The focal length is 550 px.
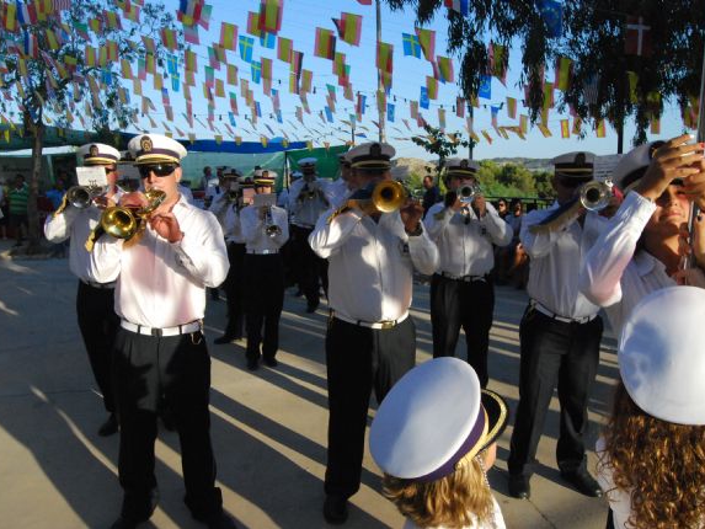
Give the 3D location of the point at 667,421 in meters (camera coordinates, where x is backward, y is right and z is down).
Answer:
(-1.30, 0.75, 0.37)

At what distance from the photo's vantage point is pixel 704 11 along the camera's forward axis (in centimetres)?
754

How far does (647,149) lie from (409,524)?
1661 mm

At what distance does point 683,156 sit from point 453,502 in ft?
4.17

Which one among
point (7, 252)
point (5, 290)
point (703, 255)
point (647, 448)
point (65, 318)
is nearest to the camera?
point (647, 448)

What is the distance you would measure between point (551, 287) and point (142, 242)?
245cm

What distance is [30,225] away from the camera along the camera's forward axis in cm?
1378

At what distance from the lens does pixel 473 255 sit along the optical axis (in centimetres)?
483

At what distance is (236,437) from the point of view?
4277 mm

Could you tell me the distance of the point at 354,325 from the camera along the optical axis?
3.36 m

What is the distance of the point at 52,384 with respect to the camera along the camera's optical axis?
543 centimetres

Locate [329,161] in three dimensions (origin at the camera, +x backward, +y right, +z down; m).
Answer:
(-17.39, -0.73, -3.22)

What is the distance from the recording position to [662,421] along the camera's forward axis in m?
1.34

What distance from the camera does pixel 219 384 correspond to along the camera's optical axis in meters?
5.41

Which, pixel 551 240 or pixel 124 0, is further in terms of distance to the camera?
pixel 124 0

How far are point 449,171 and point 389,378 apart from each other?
86.2 inches

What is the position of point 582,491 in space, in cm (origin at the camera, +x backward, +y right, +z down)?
(-345, 144, 142)

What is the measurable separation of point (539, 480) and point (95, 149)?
4.25 m

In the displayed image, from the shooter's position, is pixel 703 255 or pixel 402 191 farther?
pixel 402 191

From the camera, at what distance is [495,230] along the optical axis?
15.6 feet

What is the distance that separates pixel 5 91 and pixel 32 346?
31.7 feet

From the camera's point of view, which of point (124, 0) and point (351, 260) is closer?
point (351, 260)

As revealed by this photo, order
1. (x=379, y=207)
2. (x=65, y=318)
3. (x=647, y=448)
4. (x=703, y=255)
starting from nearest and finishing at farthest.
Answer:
1. (x=647, y=448)
2. (x=703, y=255)
3. (x=379, y=207)
4. (x=65, y=318)
